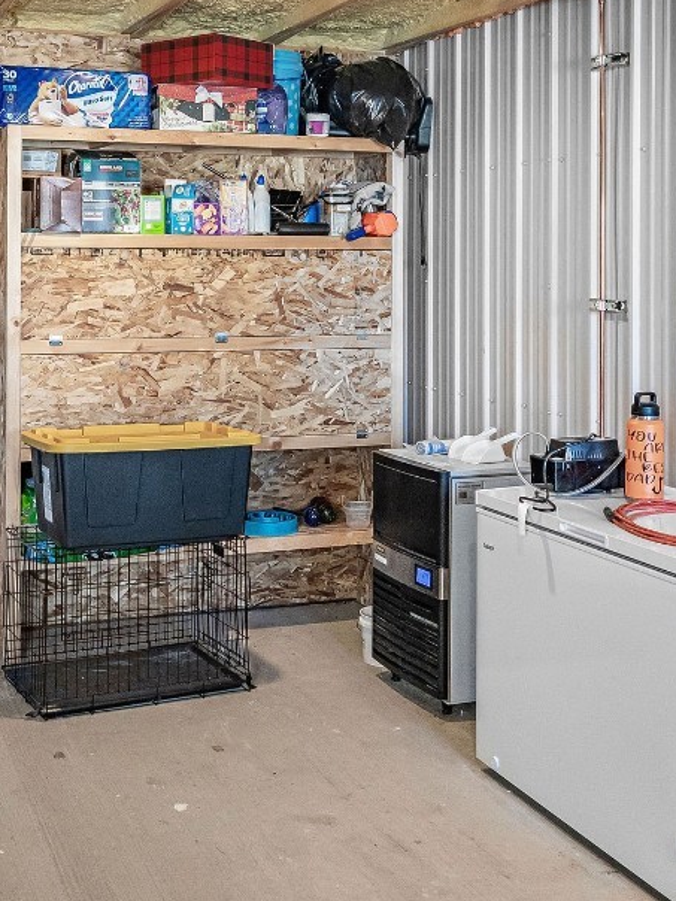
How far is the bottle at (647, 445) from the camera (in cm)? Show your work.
Endpoints: (646, 390), (644, 499)
Real size ≈ 29.5 cm
Size in the image = √((646 − 644)² + (499 − 390)²) = 109 px
Focal length ≈ 1150 px
Distance = focal length × real size ÷ size in the image = 1150 × 29.5 ÷ 109 = 311.2 cm
